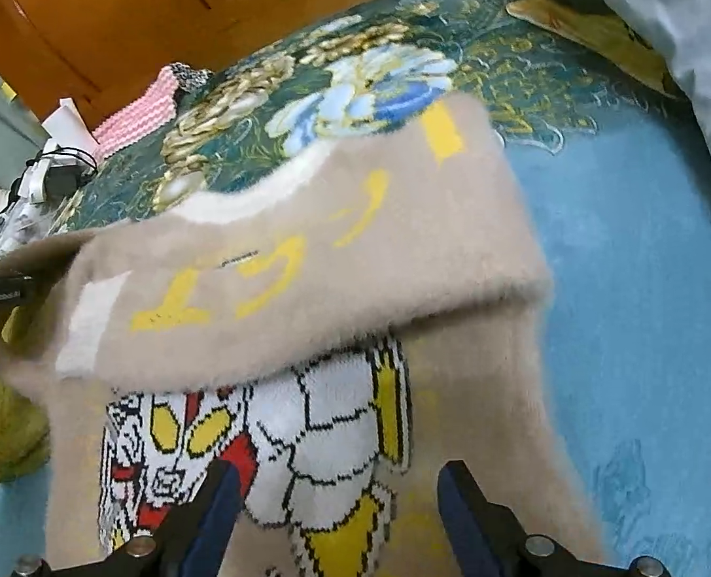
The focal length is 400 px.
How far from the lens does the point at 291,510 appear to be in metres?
0.137

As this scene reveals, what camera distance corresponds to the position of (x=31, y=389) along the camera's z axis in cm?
22.4

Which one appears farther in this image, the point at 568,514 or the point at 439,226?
the point at 439,226

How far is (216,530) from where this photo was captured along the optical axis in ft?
0.257

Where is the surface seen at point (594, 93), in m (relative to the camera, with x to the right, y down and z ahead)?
(0.192, -0.169, 0.257)

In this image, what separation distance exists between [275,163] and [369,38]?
249 mm

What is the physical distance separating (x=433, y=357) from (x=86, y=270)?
0.266 metres

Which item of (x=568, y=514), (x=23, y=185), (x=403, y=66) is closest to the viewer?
(x=568, y=514)

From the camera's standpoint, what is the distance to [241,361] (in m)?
0.186

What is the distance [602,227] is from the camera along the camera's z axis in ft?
0.626

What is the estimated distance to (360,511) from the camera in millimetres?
127

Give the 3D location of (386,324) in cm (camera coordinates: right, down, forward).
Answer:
(1.3, 1.4, 16.2)

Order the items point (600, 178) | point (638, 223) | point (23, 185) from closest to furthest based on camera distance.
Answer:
point (638, 223), point (600, 178), point (23, 185)

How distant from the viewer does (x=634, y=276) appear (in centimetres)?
16.8

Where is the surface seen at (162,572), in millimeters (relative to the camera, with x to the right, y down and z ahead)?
(-38, 54, 56)

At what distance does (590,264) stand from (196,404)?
8.80 inches

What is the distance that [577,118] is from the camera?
246mm

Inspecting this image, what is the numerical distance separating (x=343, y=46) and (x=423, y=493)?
521mm

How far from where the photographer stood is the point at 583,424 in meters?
0.142

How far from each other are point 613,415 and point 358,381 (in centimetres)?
11.7

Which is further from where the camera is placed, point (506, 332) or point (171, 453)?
point (171, 453)

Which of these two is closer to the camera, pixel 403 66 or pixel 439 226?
pixel 439 226

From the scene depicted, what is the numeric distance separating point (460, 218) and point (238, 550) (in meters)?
0.162
